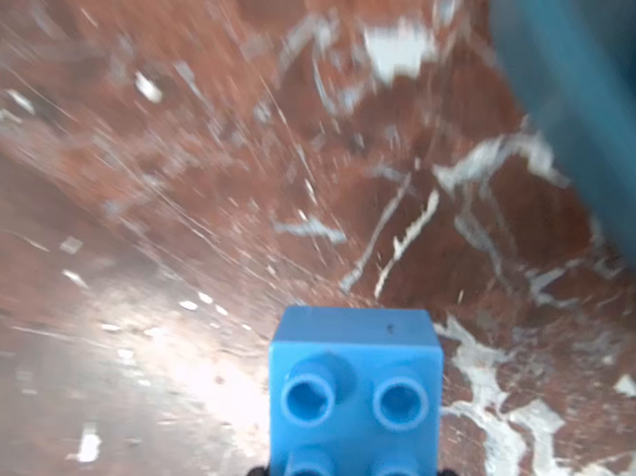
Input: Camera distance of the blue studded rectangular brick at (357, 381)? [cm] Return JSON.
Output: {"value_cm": 8.3}
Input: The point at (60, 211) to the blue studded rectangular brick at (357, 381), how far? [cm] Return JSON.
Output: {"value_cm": 12.0}
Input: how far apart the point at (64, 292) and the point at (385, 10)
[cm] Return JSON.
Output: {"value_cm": 13.2}
